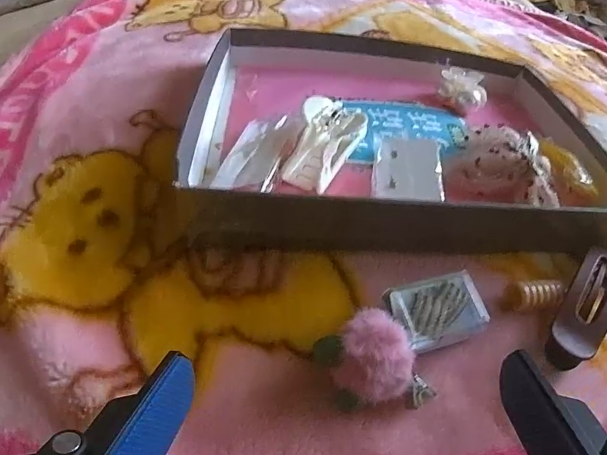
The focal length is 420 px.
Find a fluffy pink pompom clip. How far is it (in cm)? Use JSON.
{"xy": [373, 362], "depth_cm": 16.2}
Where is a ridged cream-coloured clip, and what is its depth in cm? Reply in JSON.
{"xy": [537, 295], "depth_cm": 21.5}
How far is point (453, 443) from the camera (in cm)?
17.4
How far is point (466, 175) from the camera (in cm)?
26.5
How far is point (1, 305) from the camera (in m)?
0.156
